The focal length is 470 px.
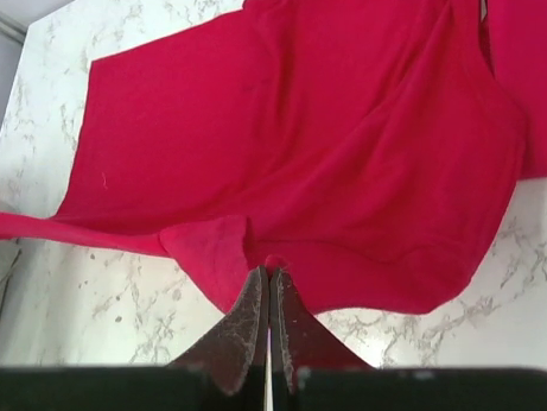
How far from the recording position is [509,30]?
13.65 inches

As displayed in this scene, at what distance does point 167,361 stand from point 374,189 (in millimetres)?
279

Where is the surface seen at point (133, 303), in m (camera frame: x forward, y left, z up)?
(0.535, 0.162, -0.113)

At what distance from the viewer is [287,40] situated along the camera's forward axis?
507 millimetres

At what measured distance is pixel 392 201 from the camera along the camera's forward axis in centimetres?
37.0

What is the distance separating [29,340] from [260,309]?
2.077 feet

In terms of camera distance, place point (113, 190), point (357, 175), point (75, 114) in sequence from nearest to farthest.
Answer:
1. point (357, 175)
2. point (113, 190)
3. point (75, 114)

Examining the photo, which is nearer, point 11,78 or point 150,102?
point 150,102

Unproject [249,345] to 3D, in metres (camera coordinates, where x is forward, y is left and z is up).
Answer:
(0.086, 0.004, -0.026)

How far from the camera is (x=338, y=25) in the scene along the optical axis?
0.481 m

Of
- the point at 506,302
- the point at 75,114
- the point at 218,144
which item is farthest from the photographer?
the point at 75,114

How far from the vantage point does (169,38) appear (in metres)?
0.646

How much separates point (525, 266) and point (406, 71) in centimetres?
19.7

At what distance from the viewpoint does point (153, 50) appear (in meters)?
0.658

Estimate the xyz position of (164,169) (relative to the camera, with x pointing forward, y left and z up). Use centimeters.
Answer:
(56.8, 13.3, 4.4)

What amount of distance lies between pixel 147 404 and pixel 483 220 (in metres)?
0.334

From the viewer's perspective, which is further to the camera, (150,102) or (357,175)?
(150,102)

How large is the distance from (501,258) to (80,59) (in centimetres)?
71.0

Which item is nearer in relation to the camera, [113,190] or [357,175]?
[357,175]

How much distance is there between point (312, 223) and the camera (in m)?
0.398

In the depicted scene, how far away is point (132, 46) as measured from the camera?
27.40 inches

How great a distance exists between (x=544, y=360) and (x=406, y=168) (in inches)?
6.62

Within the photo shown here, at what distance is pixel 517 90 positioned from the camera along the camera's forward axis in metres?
0.331
